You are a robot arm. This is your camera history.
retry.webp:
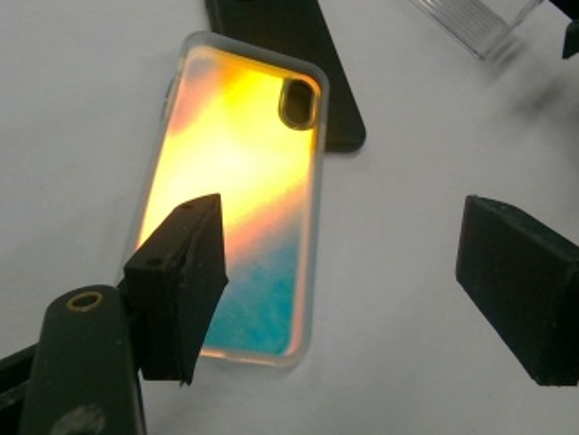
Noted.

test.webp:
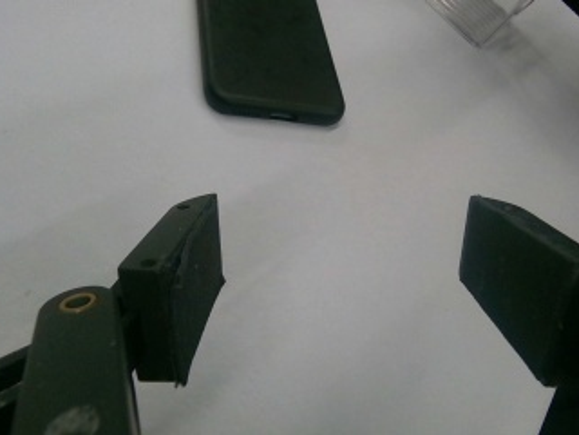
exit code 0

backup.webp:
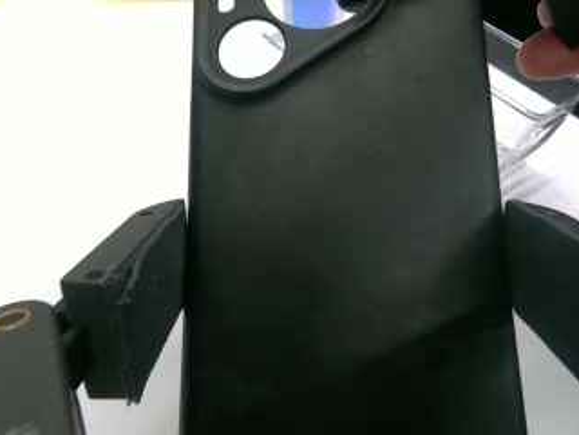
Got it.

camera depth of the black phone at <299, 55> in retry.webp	229 mm.
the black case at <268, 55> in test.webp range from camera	214 mm.
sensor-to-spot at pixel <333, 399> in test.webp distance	155 mm.
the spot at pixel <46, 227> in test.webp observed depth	147 mm.
